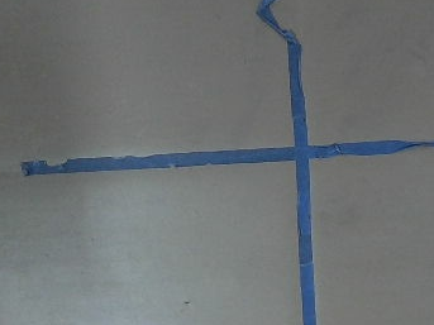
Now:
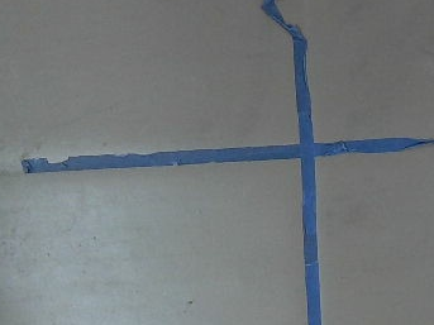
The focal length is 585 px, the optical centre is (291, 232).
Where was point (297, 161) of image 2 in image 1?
[293, 163]
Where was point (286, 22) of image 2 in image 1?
[281, 27]
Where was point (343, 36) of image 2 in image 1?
[337, 41]
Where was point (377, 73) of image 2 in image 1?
[370, 78]
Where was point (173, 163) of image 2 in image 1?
[171, 165]
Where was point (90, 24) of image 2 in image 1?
[89, 29]
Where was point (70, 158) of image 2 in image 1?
[68, 161]
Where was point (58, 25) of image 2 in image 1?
[58, 30]
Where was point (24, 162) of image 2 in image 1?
[24, 164]
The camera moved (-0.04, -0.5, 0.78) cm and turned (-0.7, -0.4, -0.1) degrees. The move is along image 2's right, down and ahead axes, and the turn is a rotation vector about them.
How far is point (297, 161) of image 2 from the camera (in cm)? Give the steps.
Same point in image 1: (293, 163)
Lens distortion: small
Corrected for the turn = (293, 163) rotated by (0.7, 0.4, 0.1) degrees = (297, 156)
Shift in y = 156 − 161 = -5 px, too small to triangulate
Depth by eye ≈ 42.9 cm
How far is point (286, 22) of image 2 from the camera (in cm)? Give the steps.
Same point in image 1: (281, 27)
Lens distortion: small
Corrected for the turn = (281, 27) rotated by (0.7, 0.4, 0.1) degrees = (285, 19)
Shift in y = 19 − 22 = -3 px, too small to triangulate
Depth by eye ≈ 41.2 cm
